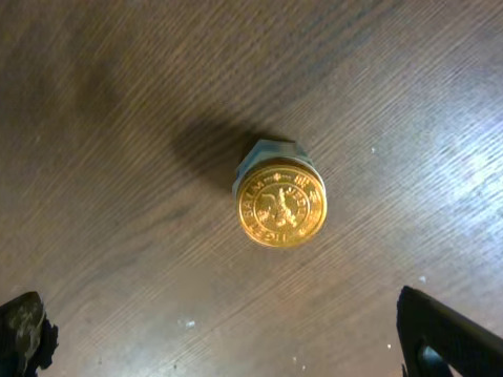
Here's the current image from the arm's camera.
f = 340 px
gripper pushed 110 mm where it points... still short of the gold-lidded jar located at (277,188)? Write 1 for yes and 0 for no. 0
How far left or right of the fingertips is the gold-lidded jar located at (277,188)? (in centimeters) Right by 2.9 cm.
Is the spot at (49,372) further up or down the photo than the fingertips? Down.
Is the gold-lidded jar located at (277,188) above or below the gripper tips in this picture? Above.
